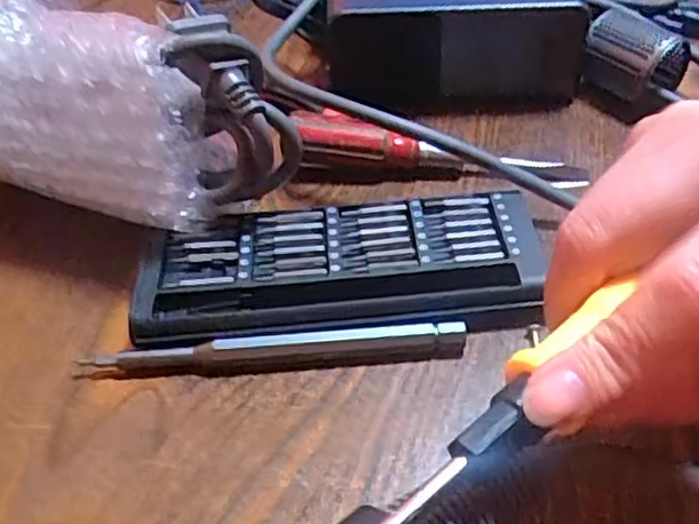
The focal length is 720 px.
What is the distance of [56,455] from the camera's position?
0.792ft

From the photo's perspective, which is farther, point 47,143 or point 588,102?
point 588,102

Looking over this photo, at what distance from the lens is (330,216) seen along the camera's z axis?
0.300 meters

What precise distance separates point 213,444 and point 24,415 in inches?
2.65

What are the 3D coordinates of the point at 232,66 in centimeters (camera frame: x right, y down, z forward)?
(-4.4, -7.3, 27.4)

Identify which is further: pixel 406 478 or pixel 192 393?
pixel 192 393

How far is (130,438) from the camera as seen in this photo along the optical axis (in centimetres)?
24.4

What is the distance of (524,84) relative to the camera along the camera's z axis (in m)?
0.394

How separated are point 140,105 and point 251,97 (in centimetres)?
3.9

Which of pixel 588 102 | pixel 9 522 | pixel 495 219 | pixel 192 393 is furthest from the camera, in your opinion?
pixel 588 102

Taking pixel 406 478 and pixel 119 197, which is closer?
pixel 406 478

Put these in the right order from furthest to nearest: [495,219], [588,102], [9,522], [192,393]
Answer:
[588,102], [495,219], [192,393], [9,522]

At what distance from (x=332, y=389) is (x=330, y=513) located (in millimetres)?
46

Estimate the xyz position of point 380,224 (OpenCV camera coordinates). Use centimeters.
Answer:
(1.3, -1.5, 29.7)

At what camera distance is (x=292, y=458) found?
0.774 ft

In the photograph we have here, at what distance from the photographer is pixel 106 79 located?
26.0 cm

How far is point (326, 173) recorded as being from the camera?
0.336m

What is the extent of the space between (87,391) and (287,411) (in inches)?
2.82

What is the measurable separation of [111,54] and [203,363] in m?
0.113

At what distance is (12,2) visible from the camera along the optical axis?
0.982ft

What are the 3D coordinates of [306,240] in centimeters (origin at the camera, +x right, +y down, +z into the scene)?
(-1.7, -0.8, 29.1)

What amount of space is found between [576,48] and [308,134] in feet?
0.502

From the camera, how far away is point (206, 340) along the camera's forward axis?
0.263 metres
